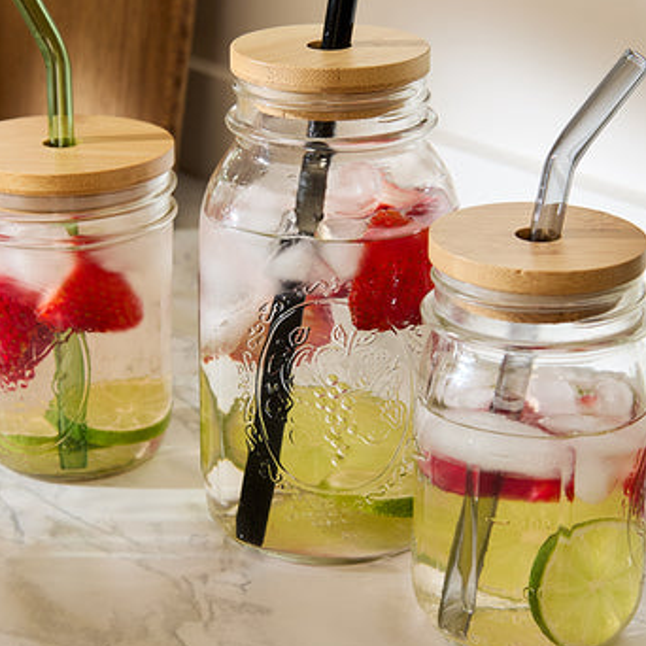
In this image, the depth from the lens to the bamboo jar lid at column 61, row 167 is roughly 79.4 centimetres.
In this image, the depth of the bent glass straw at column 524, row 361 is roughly 71.1 centimetres.
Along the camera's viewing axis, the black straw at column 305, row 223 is 76.6 centimetres out.
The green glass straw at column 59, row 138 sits 82.0 centimetres from the camera.
